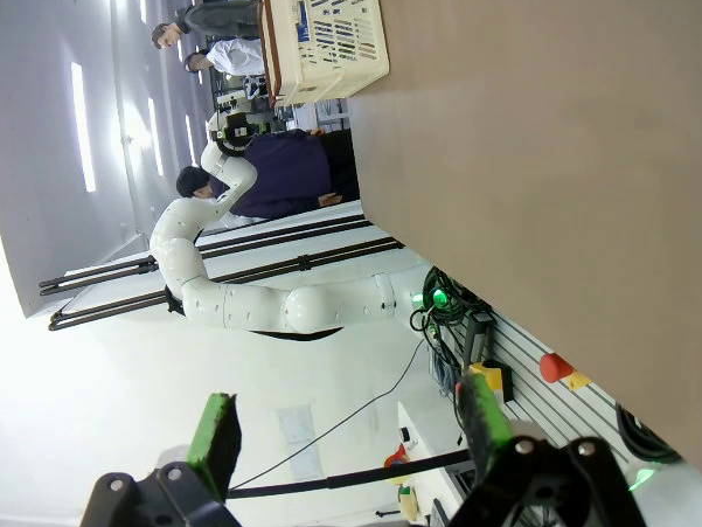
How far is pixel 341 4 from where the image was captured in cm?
66.4

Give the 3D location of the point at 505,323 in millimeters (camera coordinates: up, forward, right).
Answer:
(-113, 765, 296)

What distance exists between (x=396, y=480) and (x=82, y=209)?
272.0cm

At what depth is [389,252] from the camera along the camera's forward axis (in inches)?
67.69

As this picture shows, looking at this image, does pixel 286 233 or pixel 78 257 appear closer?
pixel 286 233

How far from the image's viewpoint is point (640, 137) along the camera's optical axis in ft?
0.787

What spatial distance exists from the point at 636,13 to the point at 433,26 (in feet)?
1.156

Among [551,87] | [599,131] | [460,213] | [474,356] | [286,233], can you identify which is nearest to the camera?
[599,131]

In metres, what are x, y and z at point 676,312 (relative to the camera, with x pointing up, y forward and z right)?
(-0.033, 0.233, 0.230)

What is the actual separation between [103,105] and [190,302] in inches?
122.35

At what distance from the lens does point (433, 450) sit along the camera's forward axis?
1030 millimetres

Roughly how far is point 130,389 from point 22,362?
27.10 inches

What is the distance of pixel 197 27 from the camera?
2279mm

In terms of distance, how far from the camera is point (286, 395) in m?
2.147

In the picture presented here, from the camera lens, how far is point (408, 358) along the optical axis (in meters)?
2.273

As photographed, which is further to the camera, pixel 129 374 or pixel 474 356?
pixel 129 374

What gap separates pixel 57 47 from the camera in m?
2.230

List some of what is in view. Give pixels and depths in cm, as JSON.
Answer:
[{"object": "basket", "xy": [327, 33], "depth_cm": 67.4}]
